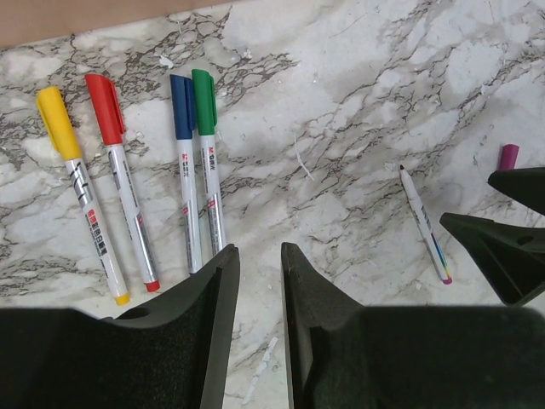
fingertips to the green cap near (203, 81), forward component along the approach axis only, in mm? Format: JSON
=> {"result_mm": 119}
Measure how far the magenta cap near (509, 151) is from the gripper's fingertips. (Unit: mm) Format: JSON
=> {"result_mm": 299}
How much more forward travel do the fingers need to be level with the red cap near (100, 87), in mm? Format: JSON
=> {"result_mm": 100}
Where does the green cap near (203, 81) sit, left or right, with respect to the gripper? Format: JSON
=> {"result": "left"}
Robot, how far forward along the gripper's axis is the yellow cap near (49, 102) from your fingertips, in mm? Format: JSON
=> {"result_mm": 87}
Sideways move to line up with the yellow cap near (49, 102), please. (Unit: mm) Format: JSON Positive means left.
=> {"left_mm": 121}
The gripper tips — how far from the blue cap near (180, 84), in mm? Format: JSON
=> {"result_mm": 126}
